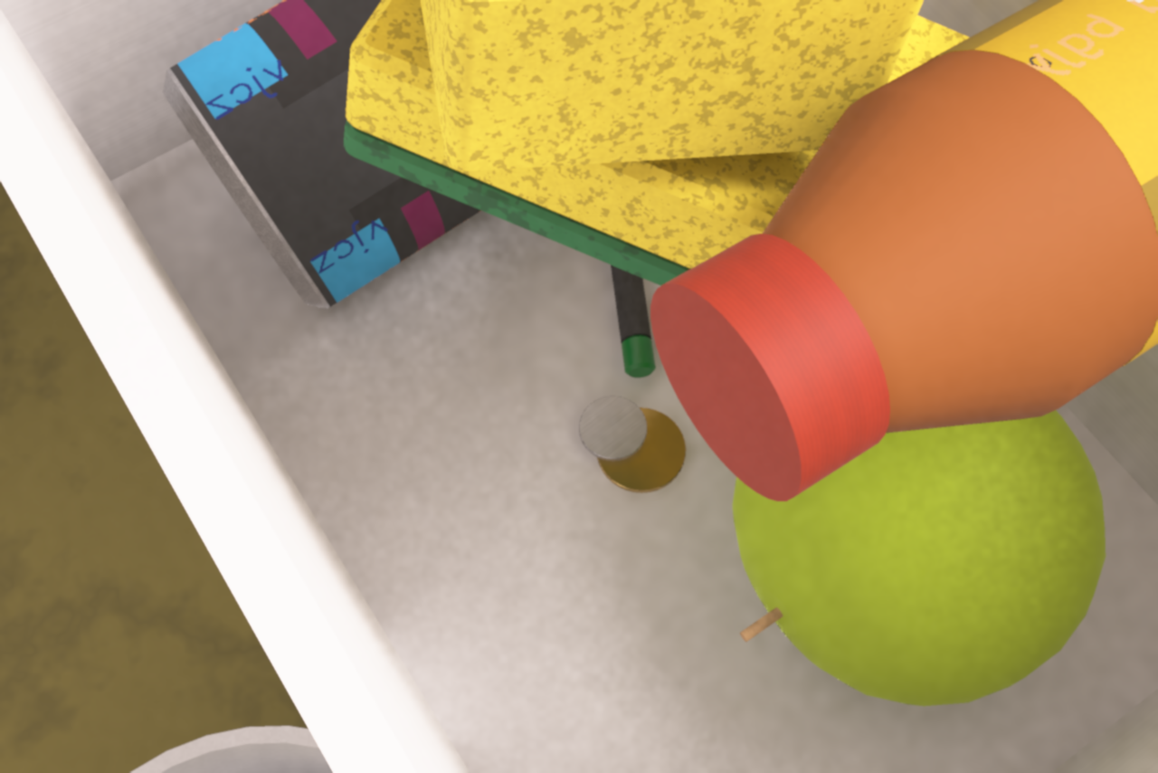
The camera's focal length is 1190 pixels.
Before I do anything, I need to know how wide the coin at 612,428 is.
1.8 centimeters
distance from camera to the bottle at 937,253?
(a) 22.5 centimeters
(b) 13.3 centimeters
(b)
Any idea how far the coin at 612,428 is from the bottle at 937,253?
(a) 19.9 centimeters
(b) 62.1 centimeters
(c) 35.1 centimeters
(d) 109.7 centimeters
(a)
